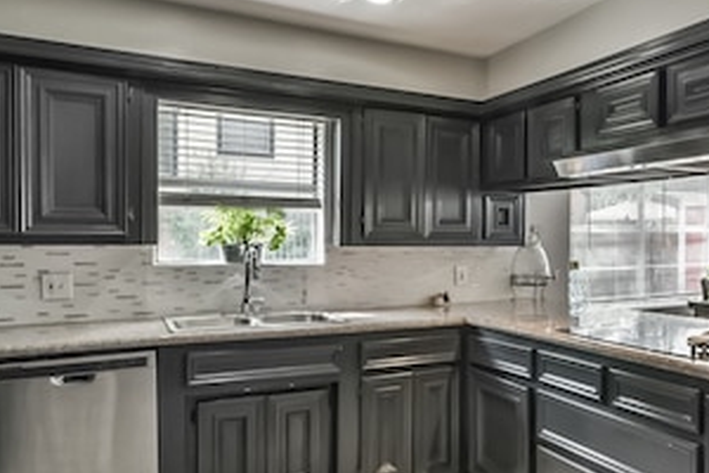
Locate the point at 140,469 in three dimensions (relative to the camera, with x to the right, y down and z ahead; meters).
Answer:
(-0.88, 0.99, 2.79)

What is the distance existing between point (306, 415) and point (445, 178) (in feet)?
5.27

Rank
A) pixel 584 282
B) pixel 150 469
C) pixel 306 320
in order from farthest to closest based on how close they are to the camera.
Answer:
pixel 584 282 → pixel 306 320 → pixel 150 469

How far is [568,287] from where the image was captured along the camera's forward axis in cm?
413

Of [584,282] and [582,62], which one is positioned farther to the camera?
[584,282]

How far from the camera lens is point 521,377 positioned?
282cm

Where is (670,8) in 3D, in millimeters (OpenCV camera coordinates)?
(1382, -992, 2452)

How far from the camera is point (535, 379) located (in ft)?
8.93

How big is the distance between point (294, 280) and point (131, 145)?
112 centimetres

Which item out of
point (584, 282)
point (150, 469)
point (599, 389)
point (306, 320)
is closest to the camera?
point (599, 389)

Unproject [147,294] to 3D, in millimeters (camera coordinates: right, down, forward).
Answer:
(-1029, 297, 3355)

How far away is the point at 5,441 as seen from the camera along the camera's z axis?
2.61 metres

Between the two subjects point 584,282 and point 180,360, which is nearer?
point 180,360

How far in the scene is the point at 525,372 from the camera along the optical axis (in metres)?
2.78

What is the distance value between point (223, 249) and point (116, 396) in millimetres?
919

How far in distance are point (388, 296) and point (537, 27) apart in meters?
1.82

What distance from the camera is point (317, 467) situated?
306 cm

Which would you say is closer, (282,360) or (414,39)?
(282,360)

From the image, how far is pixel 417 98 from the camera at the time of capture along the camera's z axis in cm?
358

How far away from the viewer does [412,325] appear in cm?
313

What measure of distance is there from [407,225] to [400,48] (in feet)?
3.55

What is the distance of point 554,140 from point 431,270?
1.18m

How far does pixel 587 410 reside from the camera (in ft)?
7.85
